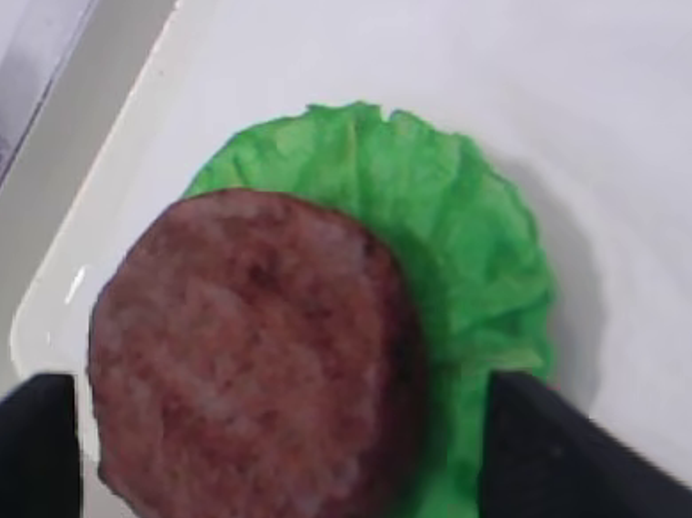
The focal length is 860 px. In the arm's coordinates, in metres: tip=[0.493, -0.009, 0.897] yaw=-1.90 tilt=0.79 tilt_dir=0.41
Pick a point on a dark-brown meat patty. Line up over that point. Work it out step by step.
Dark-brown meat patty: pixel (251, 368)
Going straight down, the gripper lands at: (519, 420)
Offset right in the image ≈ -0.037 m
Offset up in the image ≈ 0.010 m
Image right, in the arm's axes = (cos(yaw), sin(yaw)) = (cos(-1.90), sin(-1.90)) = (-0.323, -0.946)
Image up, in the arm's axes = (-sin(yaw), cos(yaw)) = (0.946, -0.323)
Move = offset right × image right + offset up × image up = -0.037 × (-0.323, -0.946) + 0.010 × (0.946, -0.323) = (0.021, 0.032) m
Goal = tip + move = (0.493, -0.009) + (0.021, 0.032) = (0.514, 0.023) m
Distance to move = √(0.021² + 0.032²) = 0.038 m
Lined up before the move (within 0.02 m)? 0.038 ≥ 0.02, so no
